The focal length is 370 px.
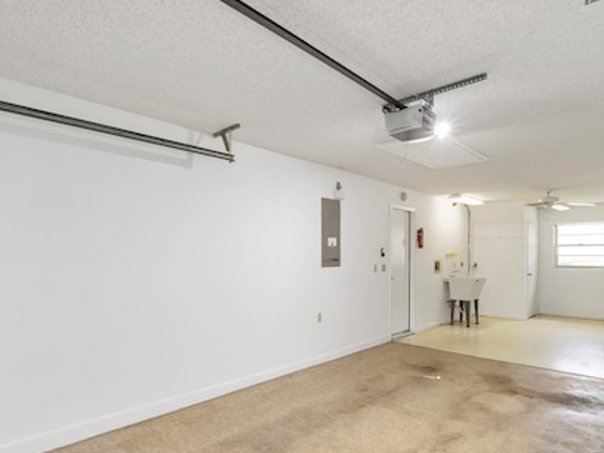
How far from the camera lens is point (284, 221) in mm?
4251

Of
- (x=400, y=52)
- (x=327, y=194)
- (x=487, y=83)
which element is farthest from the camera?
(x=327, y=194)

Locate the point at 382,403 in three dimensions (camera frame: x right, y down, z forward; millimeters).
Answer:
(718, 1610, 3304)

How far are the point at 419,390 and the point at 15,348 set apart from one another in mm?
3450

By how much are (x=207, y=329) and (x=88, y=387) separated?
1.09 m

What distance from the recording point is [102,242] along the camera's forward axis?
2754mm

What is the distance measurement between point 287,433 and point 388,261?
143 inches

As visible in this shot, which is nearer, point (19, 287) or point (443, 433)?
point (19, 287)

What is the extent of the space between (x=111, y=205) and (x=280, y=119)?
1520mm

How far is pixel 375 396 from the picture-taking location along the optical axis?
3483 mm

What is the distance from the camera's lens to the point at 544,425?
2.93m

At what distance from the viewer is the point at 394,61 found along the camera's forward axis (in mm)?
2310

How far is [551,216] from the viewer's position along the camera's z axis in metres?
8.70

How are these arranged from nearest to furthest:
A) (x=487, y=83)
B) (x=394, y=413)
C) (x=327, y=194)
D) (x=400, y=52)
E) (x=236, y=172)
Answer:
(x=400, y=52), (x=487, y=83), (x=394, y=413), (x=236, y=172), (x=327, y=194)

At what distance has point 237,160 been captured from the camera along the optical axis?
3800 mm

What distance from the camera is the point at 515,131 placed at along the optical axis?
3.56m

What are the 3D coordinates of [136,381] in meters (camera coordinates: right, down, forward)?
(-1.34, 1.26, 2.84)

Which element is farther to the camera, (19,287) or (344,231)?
(344,231)

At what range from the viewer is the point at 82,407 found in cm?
253

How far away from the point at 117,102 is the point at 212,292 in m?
1.75

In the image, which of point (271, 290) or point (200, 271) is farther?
point (271, 290)

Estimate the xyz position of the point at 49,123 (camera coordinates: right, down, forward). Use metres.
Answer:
(-1.76, -0.70, 2.57)

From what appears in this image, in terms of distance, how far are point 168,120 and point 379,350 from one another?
401 cm
